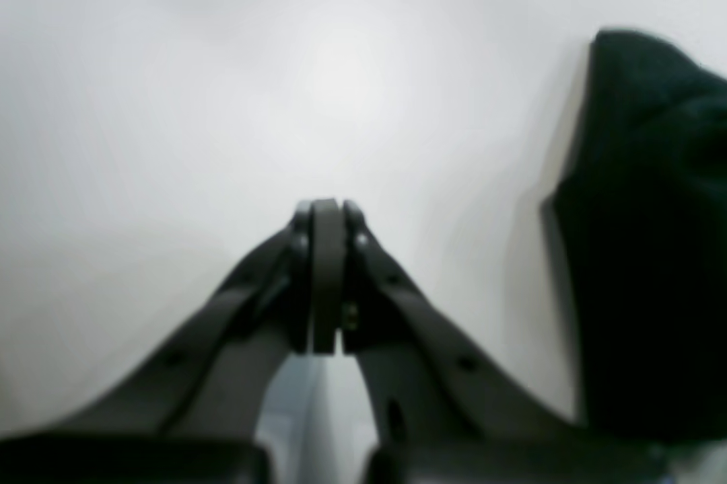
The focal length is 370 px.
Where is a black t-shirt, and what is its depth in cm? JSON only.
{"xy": [655, 234], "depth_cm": 12.2}
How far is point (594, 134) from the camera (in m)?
0.14
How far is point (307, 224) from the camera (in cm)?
10.2
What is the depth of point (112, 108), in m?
0.13
